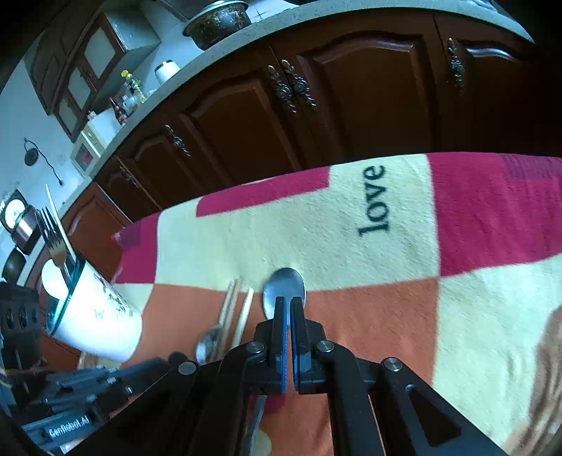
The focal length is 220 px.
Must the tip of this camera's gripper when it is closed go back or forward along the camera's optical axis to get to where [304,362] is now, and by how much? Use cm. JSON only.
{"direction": "back", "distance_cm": 5.7}

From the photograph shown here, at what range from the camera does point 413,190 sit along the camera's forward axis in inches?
5.45

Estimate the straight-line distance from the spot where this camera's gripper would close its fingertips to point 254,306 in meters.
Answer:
0.068

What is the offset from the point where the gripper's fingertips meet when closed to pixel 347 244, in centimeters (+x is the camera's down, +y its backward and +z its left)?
(-4.0, -3.5, -4.9)

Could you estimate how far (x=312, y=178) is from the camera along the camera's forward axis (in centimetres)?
18.1

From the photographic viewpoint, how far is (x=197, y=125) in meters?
0.554

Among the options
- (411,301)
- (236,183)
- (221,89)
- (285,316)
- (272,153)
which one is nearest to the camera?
(285,316)

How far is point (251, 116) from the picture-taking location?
512 millimetres

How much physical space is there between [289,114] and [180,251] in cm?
44.8

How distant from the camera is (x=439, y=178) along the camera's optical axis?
12.8 centimetres

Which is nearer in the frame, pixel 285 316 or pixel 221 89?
pixel 285 316

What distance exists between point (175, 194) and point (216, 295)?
0.797m

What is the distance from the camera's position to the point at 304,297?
0.557 ft

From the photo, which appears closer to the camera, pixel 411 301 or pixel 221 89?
pixel 411 301

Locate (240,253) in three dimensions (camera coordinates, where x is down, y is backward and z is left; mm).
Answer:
(4, -215, 43)

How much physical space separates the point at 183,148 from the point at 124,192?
557 millimetres

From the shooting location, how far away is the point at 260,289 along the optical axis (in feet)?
0.644

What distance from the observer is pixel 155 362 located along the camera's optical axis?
0.125 m

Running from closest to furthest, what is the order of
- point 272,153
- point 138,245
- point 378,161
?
point 378,161
point 138,245
point 272,153

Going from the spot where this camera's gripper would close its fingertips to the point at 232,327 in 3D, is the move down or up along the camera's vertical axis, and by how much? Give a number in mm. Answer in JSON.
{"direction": "down", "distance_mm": 35}

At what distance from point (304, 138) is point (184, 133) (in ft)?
1.289

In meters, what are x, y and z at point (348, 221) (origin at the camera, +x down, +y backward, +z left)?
(-0.021, -0.164, -0.051)

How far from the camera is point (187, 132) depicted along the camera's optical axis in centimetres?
58.3

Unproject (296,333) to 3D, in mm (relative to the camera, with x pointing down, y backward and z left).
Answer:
(36, -88, -6)

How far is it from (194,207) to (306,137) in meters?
0.420

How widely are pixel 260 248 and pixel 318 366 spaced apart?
142 mm

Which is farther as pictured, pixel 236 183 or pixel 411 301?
pixel 236 183
